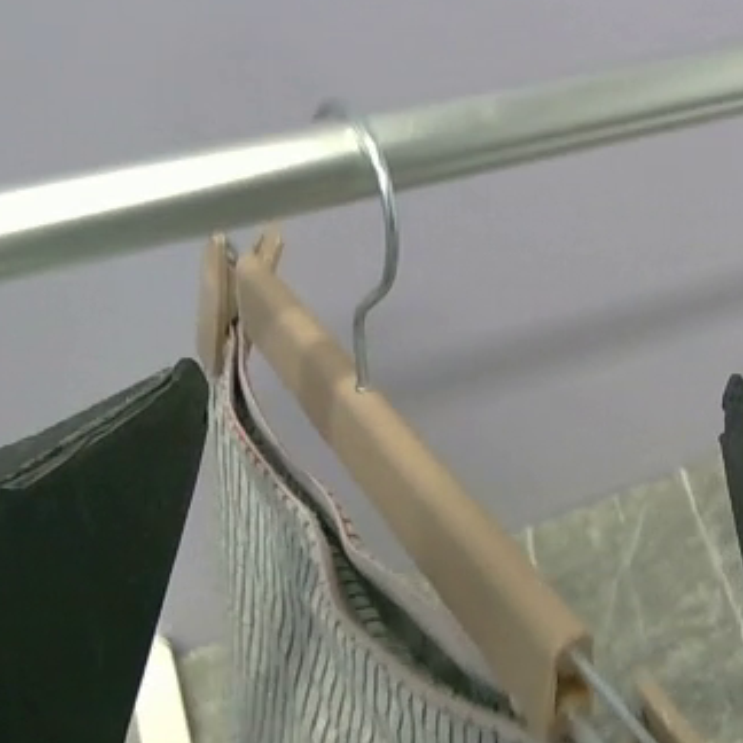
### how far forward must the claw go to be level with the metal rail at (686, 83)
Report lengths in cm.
Close to 9.4 cm.

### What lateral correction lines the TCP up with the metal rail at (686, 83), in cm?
Probably 5.0 cm right.

